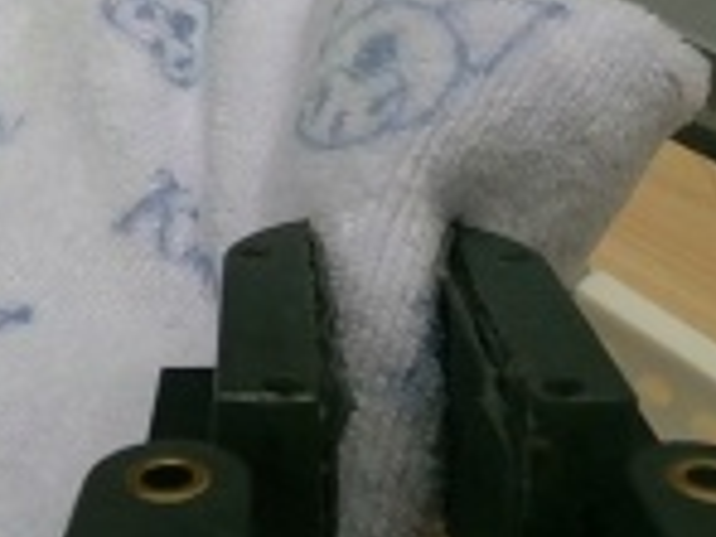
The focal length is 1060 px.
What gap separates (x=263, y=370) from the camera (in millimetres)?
80

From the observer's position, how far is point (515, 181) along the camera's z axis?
10.2 centimetres

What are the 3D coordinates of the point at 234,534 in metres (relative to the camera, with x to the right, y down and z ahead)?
(-0.008, 0.016, 0.065)

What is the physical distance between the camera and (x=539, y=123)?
9.9 cm

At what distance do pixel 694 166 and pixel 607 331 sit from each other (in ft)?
0.634

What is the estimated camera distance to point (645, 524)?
2.68 inches

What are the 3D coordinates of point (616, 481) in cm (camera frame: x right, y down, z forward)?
(1.7, 1.4, 7.3)

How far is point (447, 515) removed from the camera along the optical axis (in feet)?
0.308

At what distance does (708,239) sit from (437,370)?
326 mm

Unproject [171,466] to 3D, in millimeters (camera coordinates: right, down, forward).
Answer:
(-13, 13, 71)

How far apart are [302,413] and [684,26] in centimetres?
145.3

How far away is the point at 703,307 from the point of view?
37.4 cm

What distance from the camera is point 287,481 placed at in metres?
0.077

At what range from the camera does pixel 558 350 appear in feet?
0.269

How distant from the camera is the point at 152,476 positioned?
7.1cm
